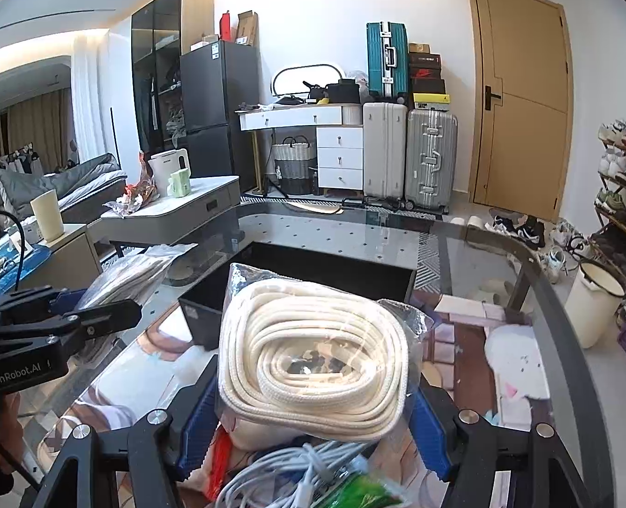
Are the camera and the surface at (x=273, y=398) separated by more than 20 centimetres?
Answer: no
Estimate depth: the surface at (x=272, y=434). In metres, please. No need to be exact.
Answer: 0.16 metres
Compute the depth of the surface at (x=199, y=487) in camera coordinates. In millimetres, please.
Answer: 129 millimetres
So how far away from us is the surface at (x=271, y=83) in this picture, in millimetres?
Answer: 2231 millimetres
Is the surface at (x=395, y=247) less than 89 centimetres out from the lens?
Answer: yes
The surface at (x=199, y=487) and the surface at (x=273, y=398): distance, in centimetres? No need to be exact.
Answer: 13 centimetres
